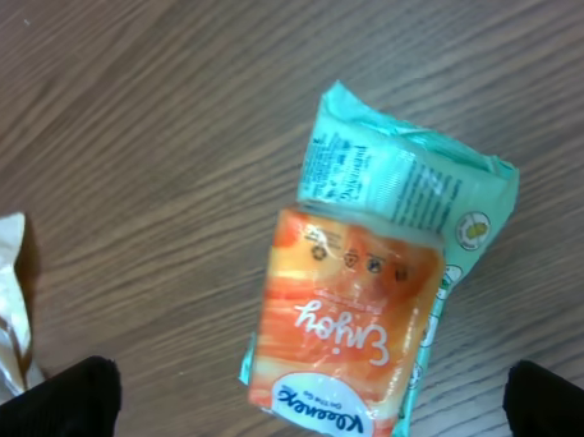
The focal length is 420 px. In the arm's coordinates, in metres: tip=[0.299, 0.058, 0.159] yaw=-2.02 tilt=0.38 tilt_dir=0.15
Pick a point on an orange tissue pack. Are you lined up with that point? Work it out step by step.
Orange tissue pack: at (357, 267)
Spot straight below the gripper: (340, 325)
Error right in the picture ≈ 0.005 m
Error up in the picture ≈ 0.019 m
Picture right, in the arm's axes = (cos(yaw), sin(yaw)) = (cos(-2.02), sin(-2.02)) = (-0.434, -0.901)
Picture up, in the arm's axes = (-sin(yaw), cos(yaw)) = (0.901, -0.434)
Move = error right × picture right + error up × picture up = 0.005 × (-0.434, -0.901) + 0.019 × (0.901, -0.434) = (0.015, -0.013) m
Goal = tip + move = (0.299, 0.058) + (0.015, -0.013) = (0.314, 0.045) m
Distance to move = √(0.015² + (-0.013)²) = 0.01985 m
Lined up (within 0.02 m)? 0.01985 < 0.02, so yes
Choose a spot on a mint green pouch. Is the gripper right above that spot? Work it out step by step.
Mint green pouch: at (387, 170)
Spot straight below the gripper: (340, 325)
Error right in the picture ≈ 0.012 m
Error up in the picture ≈ 0.048 m
Picture right, in the arm's axes = (cos(yaw), sin(yaw)) = (cos(-2.02), sin(-2.02)) = (-0.434, -0.901)
Picture up, in the arm's axes = (-sin(yaw), cos(yaw)) = (0.901, -0.434)
Move = error right × picture right + error up × picture up = 0.012 × (-0.434, -0.901) + 0.048 × (0.901, -0.434) = (0.038, -0.032) m
Goal = tip + move = (0.299, 0.058) + (0.038, -0.032) = (0.337, 0.026) m
Distance to move = √(0.038² + (-0.032)²) = 0.050 m
Lined up (within 0.02 m)? 0.050 ≥ 0.02, so no
